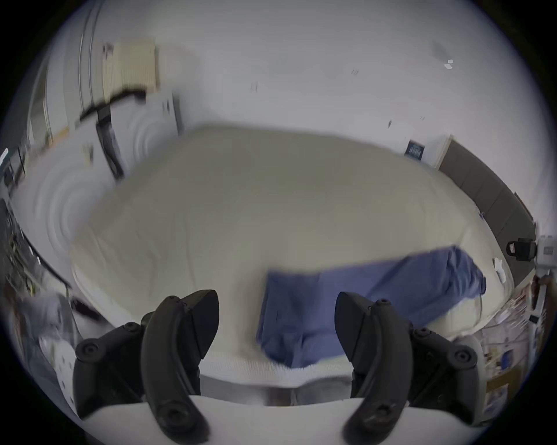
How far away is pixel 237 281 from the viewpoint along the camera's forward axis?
0.982 feet

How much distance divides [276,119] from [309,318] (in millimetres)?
1171

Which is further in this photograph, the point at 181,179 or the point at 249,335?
the point at 181,179

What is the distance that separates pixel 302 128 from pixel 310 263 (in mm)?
1025

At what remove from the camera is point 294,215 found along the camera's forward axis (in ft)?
1.409

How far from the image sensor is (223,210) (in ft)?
1.401

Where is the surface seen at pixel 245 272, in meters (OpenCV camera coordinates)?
(-0.067, 0.098, 0.314)

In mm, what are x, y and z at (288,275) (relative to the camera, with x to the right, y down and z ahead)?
(18, 104, 314)

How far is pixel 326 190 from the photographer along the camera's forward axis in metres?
0.517

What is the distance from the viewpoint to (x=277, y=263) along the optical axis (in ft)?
1.090

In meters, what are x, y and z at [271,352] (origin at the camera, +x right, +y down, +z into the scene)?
(-0.013, 0.210, 0.214)

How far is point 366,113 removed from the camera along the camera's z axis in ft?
2.815

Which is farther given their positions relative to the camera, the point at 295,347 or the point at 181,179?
the point at 181,179

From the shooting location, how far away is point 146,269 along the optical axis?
0.286 metres

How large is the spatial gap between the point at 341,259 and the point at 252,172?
0.415 metres

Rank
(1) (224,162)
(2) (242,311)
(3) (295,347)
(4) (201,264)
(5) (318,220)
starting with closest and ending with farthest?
(3) (295,347)
(2) (242,311)
(4) (201,264)
(5) (318,220)
(1) (224,162)

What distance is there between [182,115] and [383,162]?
152.3 centimetres

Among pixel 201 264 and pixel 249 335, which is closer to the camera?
pixel 249 335

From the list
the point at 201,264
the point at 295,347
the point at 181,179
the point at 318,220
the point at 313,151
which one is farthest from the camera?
the point at 313,151

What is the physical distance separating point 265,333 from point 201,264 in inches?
7.37

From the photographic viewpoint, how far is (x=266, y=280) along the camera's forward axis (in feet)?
0.997

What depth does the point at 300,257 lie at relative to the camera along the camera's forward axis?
34.4cm

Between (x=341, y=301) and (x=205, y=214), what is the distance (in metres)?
0.400
